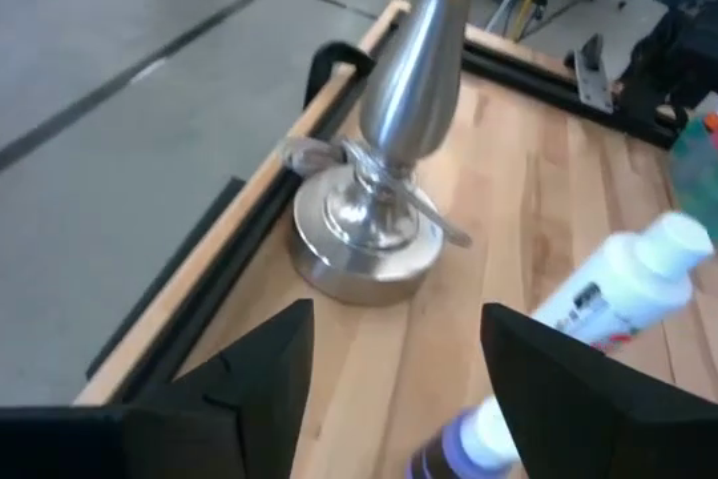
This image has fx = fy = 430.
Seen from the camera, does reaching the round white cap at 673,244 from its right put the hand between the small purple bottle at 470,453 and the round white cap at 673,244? no
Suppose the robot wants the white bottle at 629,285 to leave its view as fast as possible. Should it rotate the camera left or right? left
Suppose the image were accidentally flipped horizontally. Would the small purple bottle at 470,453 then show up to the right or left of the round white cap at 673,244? right
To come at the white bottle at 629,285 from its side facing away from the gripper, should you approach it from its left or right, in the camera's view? right
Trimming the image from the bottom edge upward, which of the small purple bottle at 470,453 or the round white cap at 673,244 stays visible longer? the round white cap
